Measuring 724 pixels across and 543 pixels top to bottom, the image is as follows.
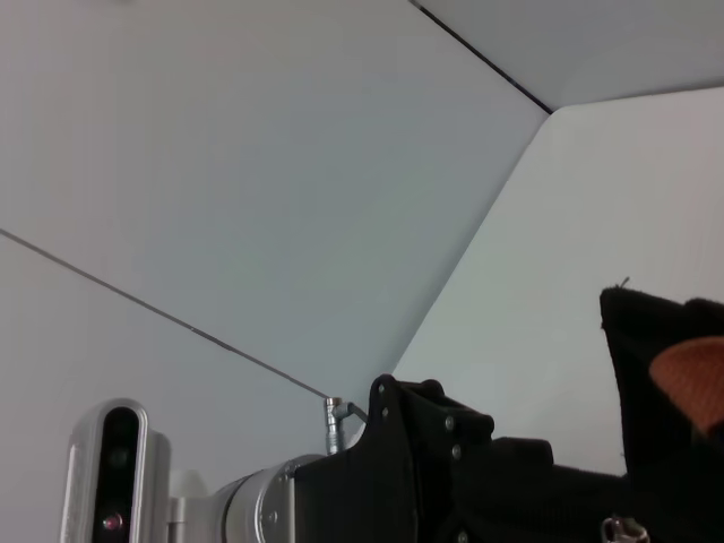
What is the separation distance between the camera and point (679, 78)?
58.3 cm

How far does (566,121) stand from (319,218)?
279 mm

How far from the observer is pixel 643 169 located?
573 millimetres

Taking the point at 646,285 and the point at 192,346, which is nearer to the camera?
the point at 646,285

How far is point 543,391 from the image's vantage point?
53.2 cm

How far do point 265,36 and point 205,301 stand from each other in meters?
0.269

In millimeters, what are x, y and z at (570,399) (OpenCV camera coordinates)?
(146, 92, 501)

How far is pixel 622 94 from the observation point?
0.657 metres

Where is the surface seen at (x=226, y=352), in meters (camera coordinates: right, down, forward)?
(-0.150, 0.083, 0.719)

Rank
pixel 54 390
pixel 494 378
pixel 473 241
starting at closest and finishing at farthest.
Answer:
pixel 494 378 → pixel 54 390 → pixel 473 241

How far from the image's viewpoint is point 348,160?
0.721 metres

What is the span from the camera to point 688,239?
488 mm

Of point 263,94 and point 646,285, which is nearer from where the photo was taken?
point 646,285

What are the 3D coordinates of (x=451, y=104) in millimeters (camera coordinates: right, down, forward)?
(89, -183, 745)

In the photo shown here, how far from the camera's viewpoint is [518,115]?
0.772 m

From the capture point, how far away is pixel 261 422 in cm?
74.6

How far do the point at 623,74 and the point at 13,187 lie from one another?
561 millimetres

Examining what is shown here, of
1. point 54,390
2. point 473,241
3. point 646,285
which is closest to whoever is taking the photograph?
point 646,285

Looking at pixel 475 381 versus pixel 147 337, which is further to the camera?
pixel 147 337

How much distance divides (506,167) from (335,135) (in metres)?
0.203

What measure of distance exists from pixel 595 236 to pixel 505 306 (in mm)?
106

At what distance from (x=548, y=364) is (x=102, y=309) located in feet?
1.386

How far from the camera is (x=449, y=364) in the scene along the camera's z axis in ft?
2.179
